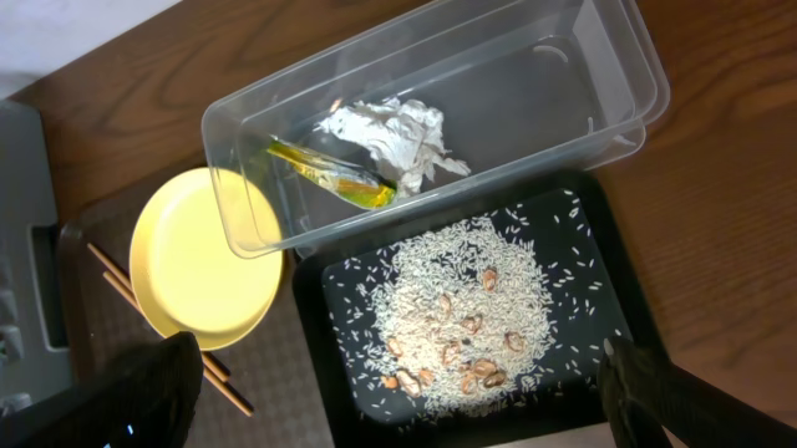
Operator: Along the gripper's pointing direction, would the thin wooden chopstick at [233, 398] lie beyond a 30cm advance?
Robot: no
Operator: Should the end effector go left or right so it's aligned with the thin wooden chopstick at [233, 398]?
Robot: left
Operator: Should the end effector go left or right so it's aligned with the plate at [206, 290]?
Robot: left
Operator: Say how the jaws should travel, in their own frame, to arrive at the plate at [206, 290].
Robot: 20.3cm left, then 17.2cm down, then 28.5cm forward
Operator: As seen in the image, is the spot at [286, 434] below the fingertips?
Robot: yes
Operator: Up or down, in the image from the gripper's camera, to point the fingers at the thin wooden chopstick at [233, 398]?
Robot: down
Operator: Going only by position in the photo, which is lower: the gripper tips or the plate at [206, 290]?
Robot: the gripper tips
